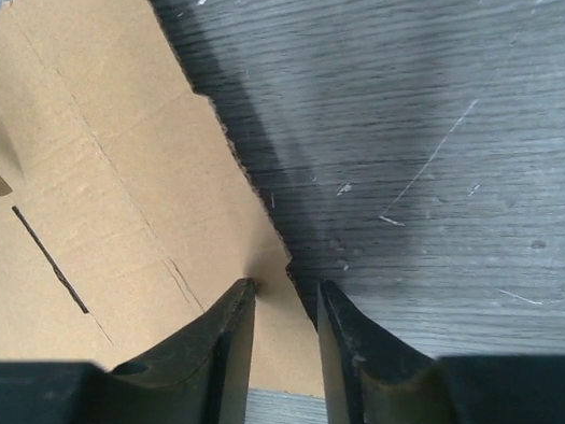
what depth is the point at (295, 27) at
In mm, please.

Approximately 124 mm.

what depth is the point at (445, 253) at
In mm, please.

Approximately 135 mm.

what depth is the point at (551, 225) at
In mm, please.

Approximately 121 mm.

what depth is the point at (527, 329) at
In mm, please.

Approximately 136 mm.

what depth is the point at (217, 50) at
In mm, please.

Approximately 135 mm.

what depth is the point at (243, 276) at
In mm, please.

Approximately 162 mm.

